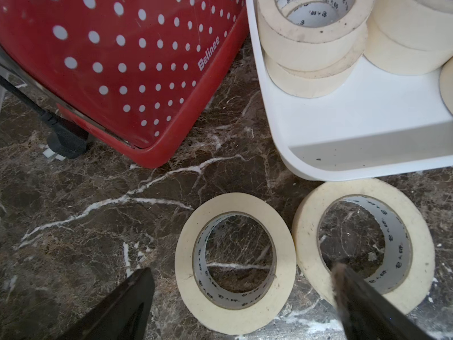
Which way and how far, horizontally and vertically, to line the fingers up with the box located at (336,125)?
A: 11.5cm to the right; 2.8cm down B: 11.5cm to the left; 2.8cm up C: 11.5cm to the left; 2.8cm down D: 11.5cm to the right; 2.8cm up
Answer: D
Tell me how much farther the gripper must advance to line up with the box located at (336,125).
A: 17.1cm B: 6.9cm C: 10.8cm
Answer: A
